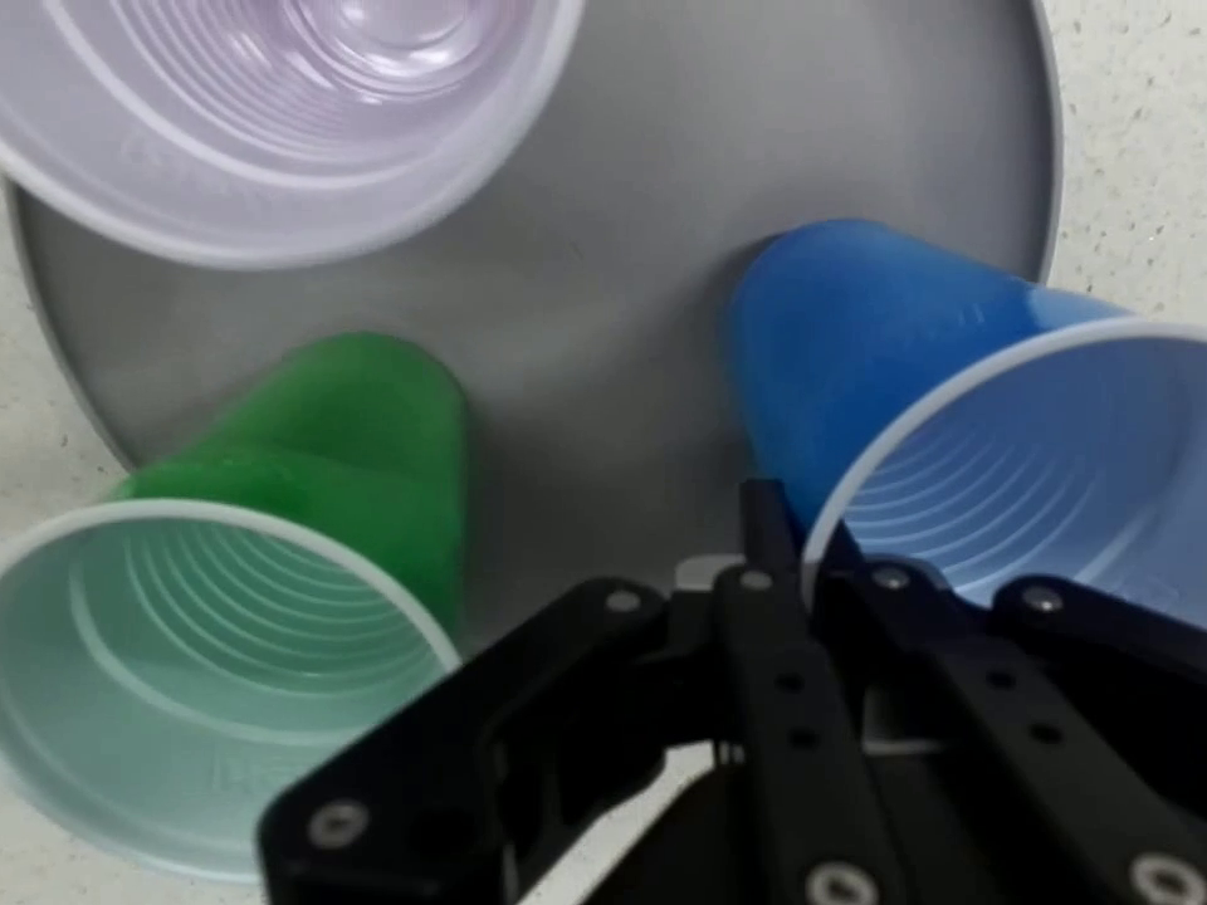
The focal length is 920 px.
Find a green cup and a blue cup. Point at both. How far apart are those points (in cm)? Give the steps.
Green cup: pixel (215, 624), depth ~ 22.4 cm
Blue cup: pixel (1025, 431), depth ~ 20.6 cm
Difference in the image plane ~ 19.5 cm
Depth difference = 22.4 - 20.6 = 1.8 cm
Distance = sqrt(difference in the image plane**2 + depth difference**2) = sqrt(19.5**2 + 1.8**2) = 19.6 cm
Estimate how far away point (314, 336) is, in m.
0.258
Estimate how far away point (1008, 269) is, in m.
0.251
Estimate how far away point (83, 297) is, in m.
0.245
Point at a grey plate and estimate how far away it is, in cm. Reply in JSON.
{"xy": [751, 117], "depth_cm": 23.7}
